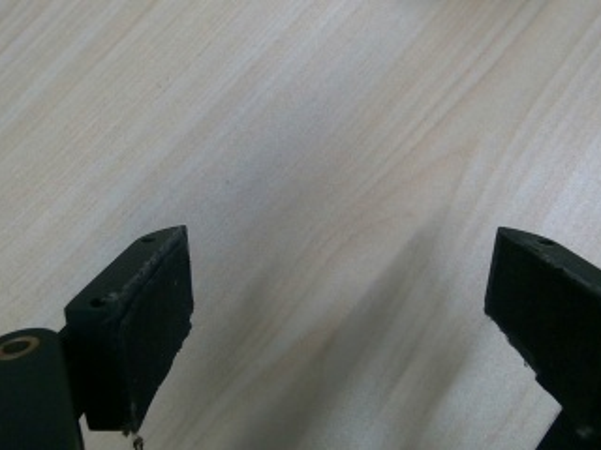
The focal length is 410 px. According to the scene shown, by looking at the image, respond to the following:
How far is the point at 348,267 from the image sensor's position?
132 mm

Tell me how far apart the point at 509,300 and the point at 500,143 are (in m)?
0.068

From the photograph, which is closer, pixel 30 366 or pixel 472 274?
pixel 30 366

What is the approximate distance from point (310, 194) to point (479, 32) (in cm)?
8.4

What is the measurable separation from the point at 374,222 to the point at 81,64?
0.120m

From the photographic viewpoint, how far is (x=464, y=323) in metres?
0.128

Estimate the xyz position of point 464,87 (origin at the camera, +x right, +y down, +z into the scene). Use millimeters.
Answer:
(57, -48, 140)

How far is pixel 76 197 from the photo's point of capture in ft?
0.461

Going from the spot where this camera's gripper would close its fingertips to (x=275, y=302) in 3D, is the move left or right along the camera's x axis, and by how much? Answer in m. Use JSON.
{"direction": "left", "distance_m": 0.019}

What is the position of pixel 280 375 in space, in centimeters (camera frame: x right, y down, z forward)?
(-0.6, 4.8, 12.8)

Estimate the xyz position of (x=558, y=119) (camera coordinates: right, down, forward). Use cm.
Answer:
(8.7, -3.6, 13.6)

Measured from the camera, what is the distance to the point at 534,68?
0.140m

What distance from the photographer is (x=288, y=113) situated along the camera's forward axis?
141 mm

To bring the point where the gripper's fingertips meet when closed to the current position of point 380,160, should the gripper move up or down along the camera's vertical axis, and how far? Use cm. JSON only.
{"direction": "up", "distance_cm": 2.9}

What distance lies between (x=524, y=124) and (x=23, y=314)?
0.590ft

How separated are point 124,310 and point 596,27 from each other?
17.4 cm

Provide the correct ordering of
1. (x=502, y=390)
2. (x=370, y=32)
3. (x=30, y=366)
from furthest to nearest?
(x=370, y=32), (x=502, y=390), (x=30, y=366)

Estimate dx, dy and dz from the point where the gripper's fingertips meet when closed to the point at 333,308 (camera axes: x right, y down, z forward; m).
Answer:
(0.000, 0.019, 0.017)

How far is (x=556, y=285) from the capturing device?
7.5cm

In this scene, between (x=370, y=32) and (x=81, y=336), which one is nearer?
(x=81, y=336)

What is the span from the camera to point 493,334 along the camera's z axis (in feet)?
0.419

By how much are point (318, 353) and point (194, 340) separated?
0.132 feet

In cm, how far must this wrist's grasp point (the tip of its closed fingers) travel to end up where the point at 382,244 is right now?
2.5

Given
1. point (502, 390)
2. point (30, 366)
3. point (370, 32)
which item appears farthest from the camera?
point (370, 32)

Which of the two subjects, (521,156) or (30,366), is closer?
(30,366)

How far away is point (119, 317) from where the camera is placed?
0.215 ft

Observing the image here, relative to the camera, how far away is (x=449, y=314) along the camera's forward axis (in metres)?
0.128
